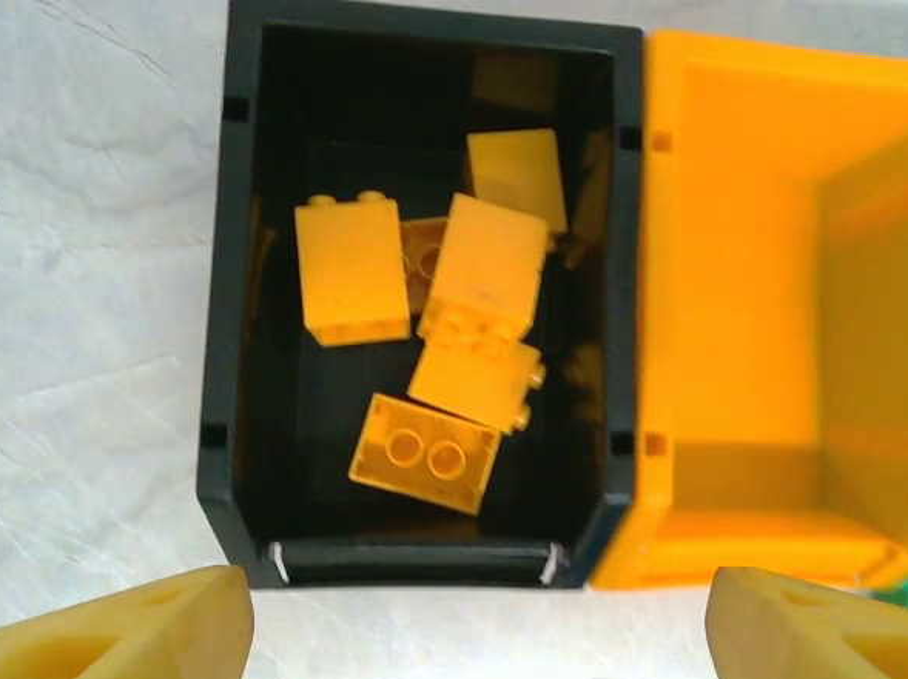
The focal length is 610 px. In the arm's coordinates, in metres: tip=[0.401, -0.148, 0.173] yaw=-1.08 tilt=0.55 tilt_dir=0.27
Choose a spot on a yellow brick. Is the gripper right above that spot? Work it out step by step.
Yellow brick: pixel (427, 454)
Where the gripper would land: (430, 498)
Error right in the image ≈ 0.000 m
Error up in the image ≈ 0.016 m
Image right, in the arm's axes = (cos(yaw), sin(yaw)) = (cos(-1.08), sin(-1.08)) = (0.471, -0.882)
Image up, in the arm's axes = (-sin(yaw), cos(yaw)) = (0.882, 0.471)
Move = error right × image right + error up × image up = 0.000 × (0.471, -0.882) + 0.016 × (0.882, 0.471) = (0.014, 0.008) m
New position = tip + move = (0.401, -0.148) + (0.014, 0.008) = (0.415, -0.140) m
Length of the move = √(0.014² + 0.008²) = 0.016 m
Lined up (within 0.02 m)? 0.016 < 0.02, so yes
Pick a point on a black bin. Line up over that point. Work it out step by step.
Black bin: pixel (352, 99)
Where the gripper would land: (430, 498)
Error right in the image ≈ -0.027 m
Error up in the image ≈ 0.138 m
Image right, in the arm's axes = (cos(yaw), sin(yaw)) = (cos(-1.08), sin(-1.08)) = (0.471, -0.882)
Image up, in the arm's axes = (-sin(yaw), cos(yaw)) = (0.882, 0.471)
Move = error right × image right + error up × image up = -0.027 × (0.471, -0.882) + 0.138 × (0.882, 0.471) = (0.109, 0.089) m
New position = tip + move = (0.401, -0.148) + (0.109, 0.089) = (0.510, -0.059) m
Length of the move = √(0.109² + 0.089²) = 0.141 m
Lined up already (within 0.02 m)? 0.141 ≥ 0.02, so no
